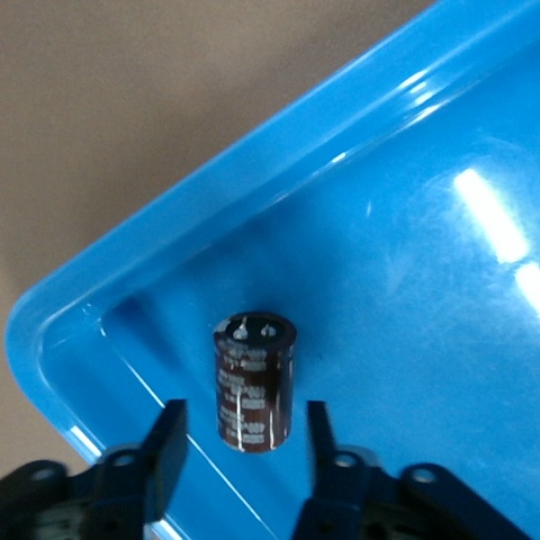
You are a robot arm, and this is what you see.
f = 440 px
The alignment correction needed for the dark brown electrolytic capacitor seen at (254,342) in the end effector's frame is 0.2 inches right and 1.8 inches up.
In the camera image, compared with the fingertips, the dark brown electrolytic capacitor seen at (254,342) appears higher.
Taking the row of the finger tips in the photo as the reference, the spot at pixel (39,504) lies below it.
